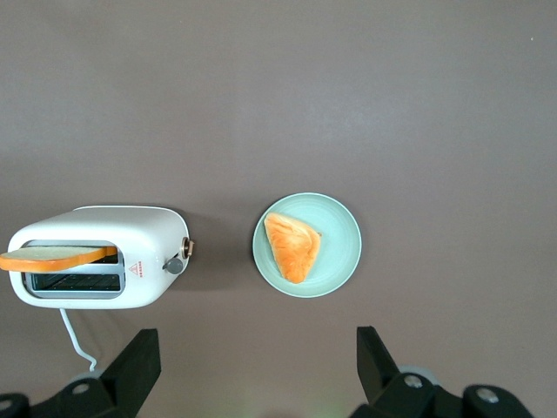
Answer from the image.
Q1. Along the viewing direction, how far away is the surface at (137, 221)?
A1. About 512 millimeters.

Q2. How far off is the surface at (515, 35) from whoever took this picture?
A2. About 575 millimeters.

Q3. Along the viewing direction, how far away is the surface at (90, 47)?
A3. About 579 millimeters.

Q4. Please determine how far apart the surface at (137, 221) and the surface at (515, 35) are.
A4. About 705 millimeters.

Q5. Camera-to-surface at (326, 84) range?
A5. About 587 millimeters.

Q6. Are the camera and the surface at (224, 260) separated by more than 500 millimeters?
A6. Yes.

